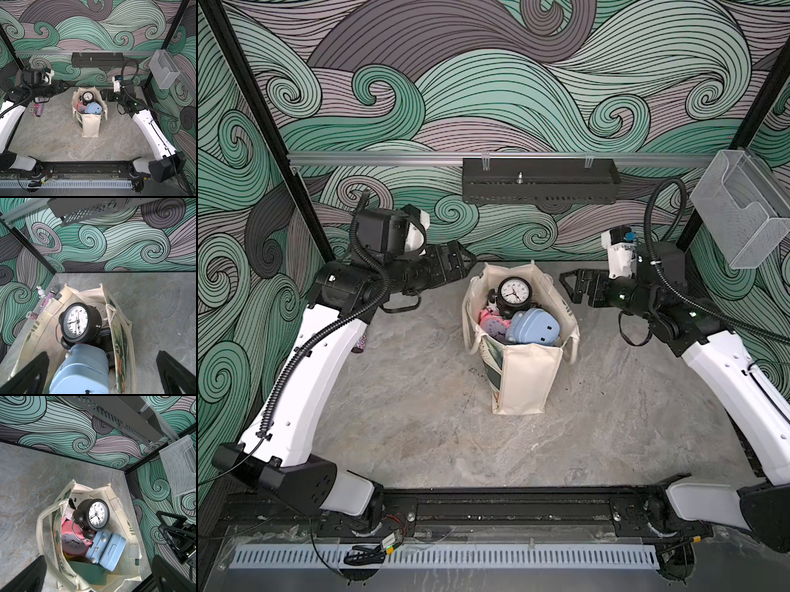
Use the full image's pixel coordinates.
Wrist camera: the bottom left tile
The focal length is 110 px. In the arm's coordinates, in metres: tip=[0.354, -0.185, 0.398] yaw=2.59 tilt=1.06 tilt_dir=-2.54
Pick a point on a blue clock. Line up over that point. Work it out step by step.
Blue clock: pixel (107, 548)
Going straight down, the gripper lands at: (33, 555)
Error right in the picture: about 0.138 m
Error up in the picture: about 0.014 m
Picture right, in the arm's axes = (cos(yaw), sin(yaw)) = (cos(2.59), sin(2.59)) = (-0.852, 0.524)
Picture up, in the arm's axes = (-sin(yaw), cos(yaw)) = (-0.524, -0.852)
Move = error right * picture right + error up * picture up = 0.138 * (-0.852, 0.524) + 0.014 * (-0.524, -0.852) = (-0.125, 0.060) m
Target = tip + move = (0.354, -0.185) + (-0.125, 0.060) = (0.229, -0.125) m
Length of the move = sqrt((-0.125)^2 + 0.060^2) = 0.139 m
Lined up to begin with (within 0.02 m)? 0.139 >= 0.02, so no
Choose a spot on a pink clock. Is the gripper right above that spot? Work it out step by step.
Pink clock: pixel (70, 542)
Going straight down, the gripper lands at: (33, 555)
Error right in the picture: about 0.068 m
Error up in the picture: about 0.032 m
Picture right, in the arm's axes = (cos(yaw), sin(yaw)) = (cos(2.59), sin(2.59)) = (-0.852, 0.524)
Picture up, in the arm's axes = (-sin(yaw), cos(yaw)) = (-0.524, -0.852)
Move = error right * picture right + error up * picture up = 0.068 * (-0.852, 0.524) + 0.032 * (-0.524, -0.852) = (-0.075, 0.008) m
Target = tip + move = (0.354, -0.185) + (-0.075, 0.008) = (0.279, -0.177) m
Length of the move = sqrt((-0.075)^2 + 0.008^2) = 0.075 m
Lined up (within 0.02 m)? 0.075 >= 0.02, so no
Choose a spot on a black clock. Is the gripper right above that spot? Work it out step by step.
Black clock: pixel (98, 515)
Going straight down, the gripper lands at: (33, 555)
Error right in the picture: about 0.105 m
Error up in the picture: about 0.091 m
Picture right, in the arm's axes = (cos(yaw), sin(yaw)) = (cos(2.59), sin(2.59)) = (-0.852, 0.524)
Picture up, in the arm's axes = (-sin(yaw), cos(yaw)) = (-0.524, -0.852)
Move = error right * picture right + error up * picture up = 0.105 * (-0.852, 0.524) + 0.091 * (-0.524, -0.852) = (-0.137, -0.023) m
Target = tip + move = (0.354, -0.185) + (-0.137, -0.023) = (0.217, -0.208) m
Length of the move = sqrt((-0.137)^2 + (-0.023)^2) = 0.139 m
Lined up (within 0.02 m)? 0.139 >= 0.02, so no
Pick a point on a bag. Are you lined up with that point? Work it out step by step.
Bag: pixel (130, 549)
Going straight down, the gripper lands at: (33, 555)
Error right in the picture: about 0.242 m
Error up in the picture: about 0.014 m
Picture right, in the arm's axes = (cos(yaw), sin(yaw)) = (cos(2.59), sin(2.59)) = (-0.852, 0.524)
Picture up, in the arm's axes = (-sin(yaw), cos(yaw)) = (-0.524, -0.852)
Move = error right * picture right + error up * picture up = 0.242 * (-0.852, 0.524) + 0.014 * (-0.524, -0.852) = (-0.214, 0.115) m
Target = tip + move = (0.354, -0.185) + (-0.214, 0.115) = (0.140, -0.070) m
Length of the move = sqrt((-0.214)^2 + 0.115^2) = 0.243 m
Lined up (within 0.02 m)? 0.243 >= 0.02, so no
